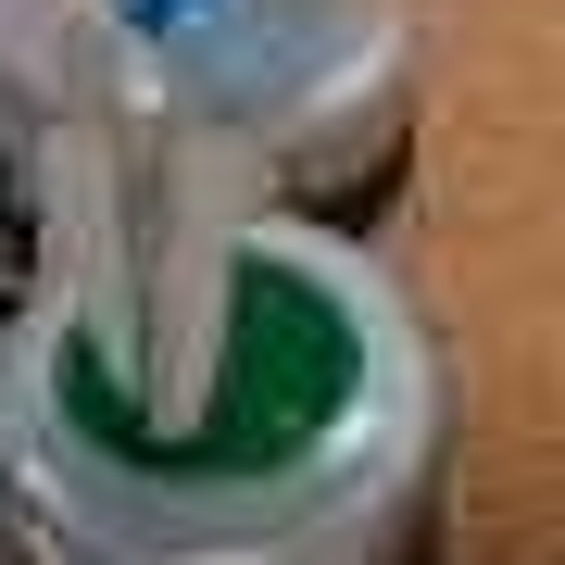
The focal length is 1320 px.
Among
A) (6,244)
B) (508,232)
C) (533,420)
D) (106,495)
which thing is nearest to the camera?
(106,495)

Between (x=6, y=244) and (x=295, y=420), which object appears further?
(x=6, y=244)

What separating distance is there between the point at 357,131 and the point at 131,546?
8.8 cm

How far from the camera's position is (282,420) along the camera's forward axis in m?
0.181

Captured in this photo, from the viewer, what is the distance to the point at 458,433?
223 millimetres

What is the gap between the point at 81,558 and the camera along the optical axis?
180 millimetres

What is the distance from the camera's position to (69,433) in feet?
0.601

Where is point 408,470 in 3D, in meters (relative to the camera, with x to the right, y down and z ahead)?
(0.017, 0.026, 0.183)

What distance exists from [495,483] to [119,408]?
2.69 inches

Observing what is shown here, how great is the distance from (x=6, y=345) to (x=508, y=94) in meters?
0.131

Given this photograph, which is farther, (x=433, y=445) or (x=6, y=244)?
(x=6, y=244)

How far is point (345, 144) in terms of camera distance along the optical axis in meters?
0.229

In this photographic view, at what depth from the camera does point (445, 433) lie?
0.203 metres

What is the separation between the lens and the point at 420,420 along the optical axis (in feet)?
0.611

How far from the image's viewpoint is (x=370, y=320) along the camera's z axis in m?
0.193

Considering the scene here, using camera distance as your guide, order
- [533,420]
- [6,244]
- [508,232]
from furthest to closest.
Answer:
[6,244], [508,232], [533,420]

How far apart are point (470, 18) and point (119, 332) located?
0.498ft

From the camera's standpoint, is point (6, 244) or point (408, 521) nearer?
point (408, 521)

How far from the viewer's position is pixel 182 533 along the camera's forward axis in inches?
6.89

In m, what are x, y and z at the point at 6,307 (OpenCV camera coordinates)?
(-0.385, 0.035, 1.824)

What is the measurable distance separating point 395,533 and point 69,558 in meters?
0.046

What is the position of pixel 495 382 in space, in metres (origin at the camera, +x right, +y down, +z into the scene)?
(0.037, 0.017, 0.230)

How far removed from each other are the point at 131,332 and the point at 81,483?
0.078 ft
